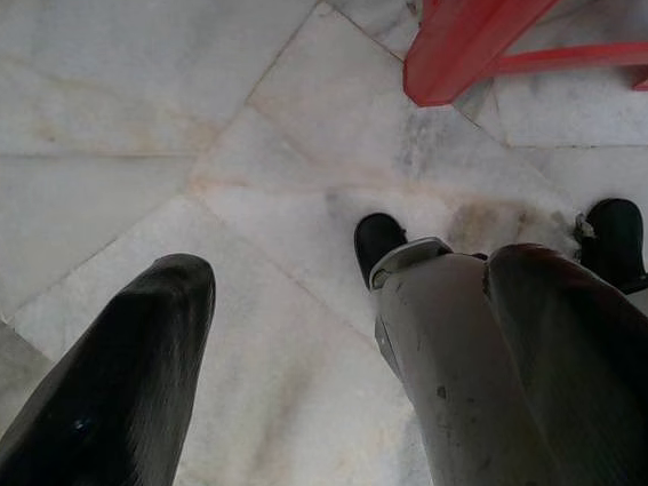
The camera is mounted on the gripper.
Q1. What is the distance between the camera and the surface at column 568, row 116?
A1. 612 mm.

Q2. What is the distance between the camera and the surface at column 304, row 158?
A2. 627 mm.

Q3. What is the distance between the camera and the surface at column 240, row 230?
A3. 636 mm.

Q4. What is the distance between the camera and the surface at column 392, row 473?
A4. 657 mm.

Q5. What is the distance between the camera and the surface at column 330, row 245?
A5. 633 mm.

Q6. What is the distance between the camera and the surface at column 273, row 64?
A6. 620 mm.

